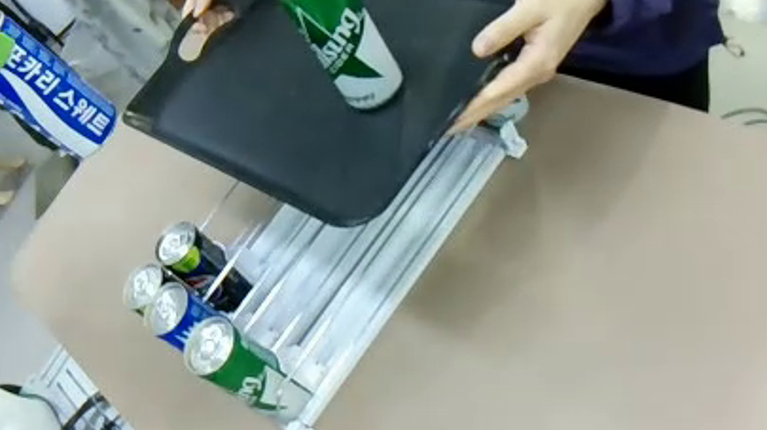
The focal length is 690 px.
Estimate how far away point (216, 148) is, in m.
0.63
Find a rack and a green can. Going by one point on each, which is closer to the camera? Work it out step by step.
Rack: at (330, 283), depth ≈ 71.5 cm
Green can: at (220, 355), depth ≈ 54.5 cm
Depths: 54.5 < 71.5
Closer to the camera: green can
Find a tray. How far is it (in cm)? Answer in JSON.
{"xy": [254, 108], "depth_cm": 63.7}
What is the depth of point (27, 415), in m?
0.94
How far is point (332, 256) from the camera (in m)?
0.73
